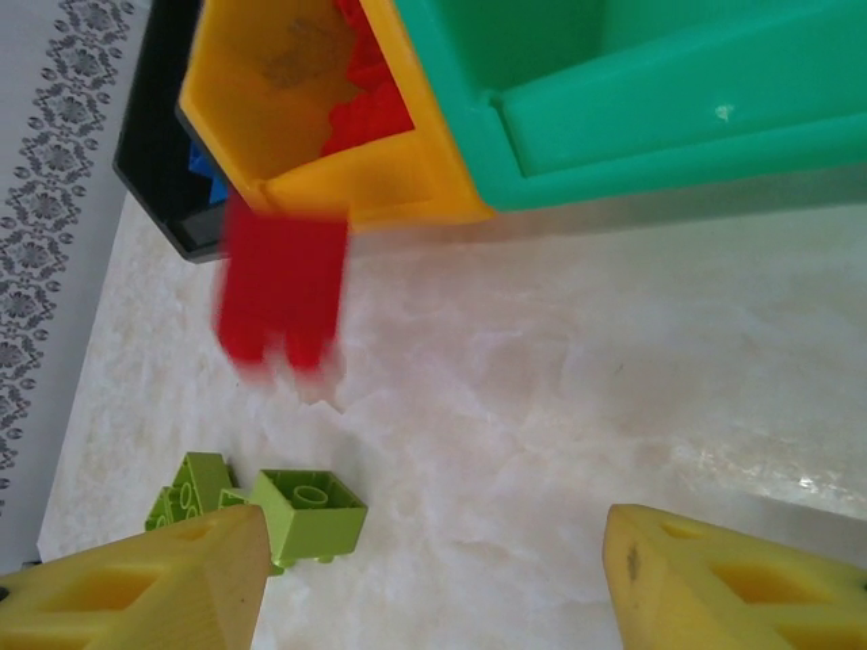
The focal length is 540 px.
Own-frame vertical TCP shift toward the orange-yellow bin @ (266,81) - up
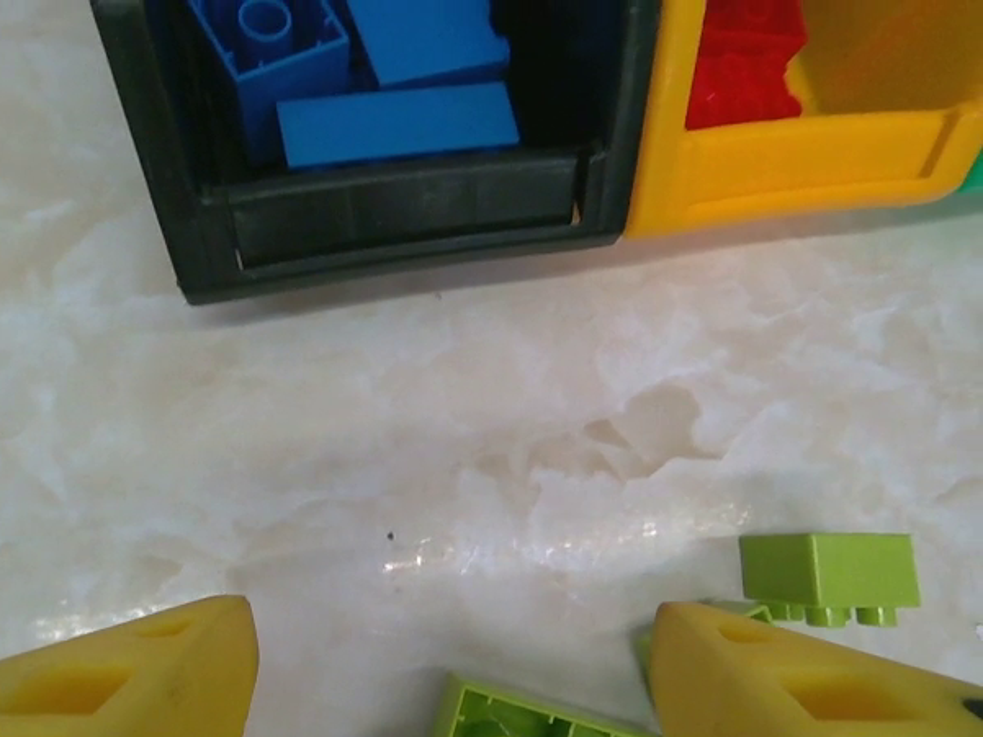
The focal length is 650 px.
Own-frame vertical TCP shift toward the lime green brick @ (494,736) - down
